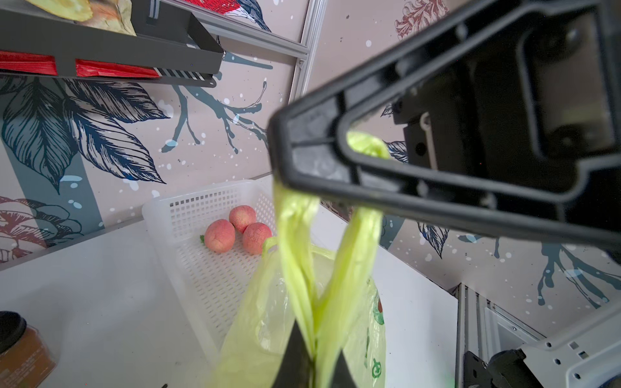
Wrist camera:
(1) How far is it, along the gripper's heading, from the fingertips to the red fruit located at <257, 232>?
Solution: That'd be 0.337 m.
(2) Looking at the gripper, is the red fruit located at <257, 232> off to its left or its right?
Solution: I'm going with left.
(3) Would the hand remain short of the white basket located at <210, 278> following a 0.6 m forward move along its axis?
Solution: no
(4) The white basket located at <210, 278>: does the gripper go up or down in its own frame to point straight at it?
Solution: Go down.
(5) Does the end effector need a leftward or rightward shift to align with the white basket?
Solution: Easy: left.
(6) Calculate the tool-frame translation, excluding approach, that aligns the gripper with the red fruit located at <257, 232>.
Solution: Move the gripper 0.116 m left and 0.215 m down.
